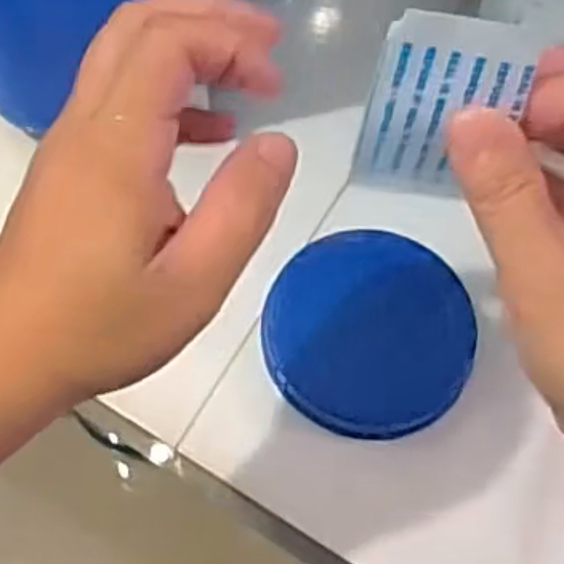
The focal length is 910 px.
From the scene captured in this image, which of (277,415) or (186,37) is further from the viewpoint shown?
(277,415)

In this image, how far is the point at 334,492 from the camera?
52.2 cm

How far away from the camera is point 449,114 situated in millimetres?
309

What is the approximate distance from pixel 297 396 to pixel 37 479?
4.128 ft

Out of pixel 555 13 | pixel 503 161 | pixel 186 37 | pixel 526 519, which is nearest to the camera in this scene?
pixel 186 37

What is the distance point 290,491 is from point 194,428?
6.5 cm

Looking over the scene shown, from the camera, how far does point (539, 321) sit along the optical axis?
0.971 ft

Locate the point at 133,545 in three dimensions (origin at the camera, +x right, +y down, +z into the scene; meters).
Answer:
(-0.269, 0.472, 1.661)

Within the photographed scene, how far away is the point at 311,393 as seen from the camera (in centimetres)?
52.9

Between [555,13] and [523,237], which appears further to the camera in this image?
[555,13]

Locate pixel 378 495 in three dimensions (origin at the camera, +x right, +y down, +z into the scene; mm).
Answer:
(52, 117, 520)

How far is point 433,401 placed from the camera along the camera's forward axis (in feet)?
1.733

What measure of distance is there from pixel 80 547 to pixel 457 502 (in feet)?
4.232

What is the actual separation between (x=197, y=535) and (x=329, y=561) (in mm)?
1180

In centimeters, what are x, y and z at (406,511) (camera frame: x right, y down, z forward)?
(6.6, 12.4, 51.7)

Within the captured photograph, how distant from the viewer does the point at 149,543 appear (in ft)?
5.457

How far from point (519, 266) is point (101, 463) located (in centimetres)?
147.8

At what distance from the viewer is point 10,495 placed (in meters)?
1.654

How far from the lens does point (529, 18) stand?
580 millimetres

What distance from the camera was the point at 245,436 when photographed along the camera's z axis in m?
0.532

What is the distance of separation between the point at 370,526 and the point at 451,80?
0.959ft

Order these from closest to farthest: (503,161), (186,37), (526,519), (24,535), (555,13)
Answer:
1. (186,37)
2. (503,161)
3. (526,519)
4. (555,13)
5. (24,535)
